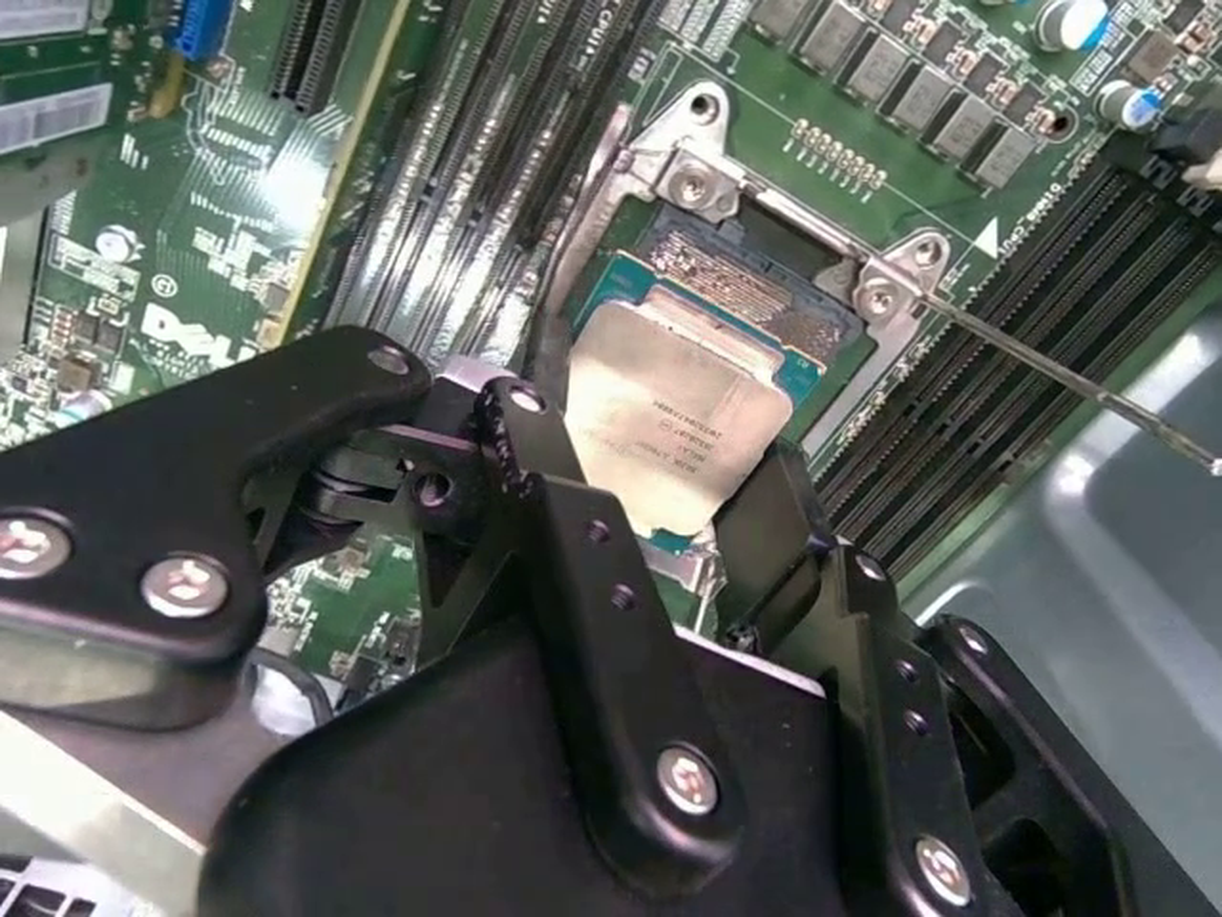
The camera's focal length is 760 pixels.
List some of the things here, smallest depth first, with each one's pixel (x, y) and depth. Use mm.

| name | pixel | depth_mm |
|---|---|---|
| black RAM slot | [308, 60] | 134 |
| silver capacitor | [1131, 107] | 138 |
| green motherboard | [226, 184] | 154 |
| black RAM slot | [1119, 255] | 158 |
| green circuit board | [228, 224] | 158 |
| silver capacitor | [75, 409] | 174 |

